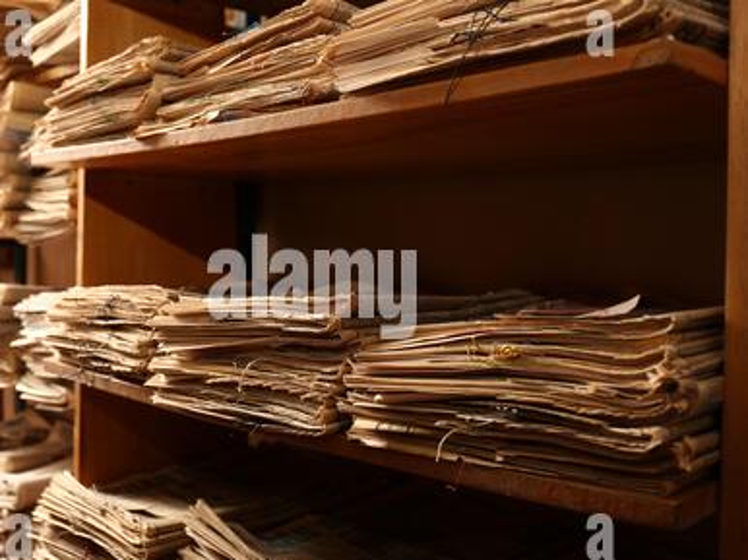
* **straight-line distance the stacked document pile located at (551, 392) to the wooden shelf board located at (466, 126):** 0.36m
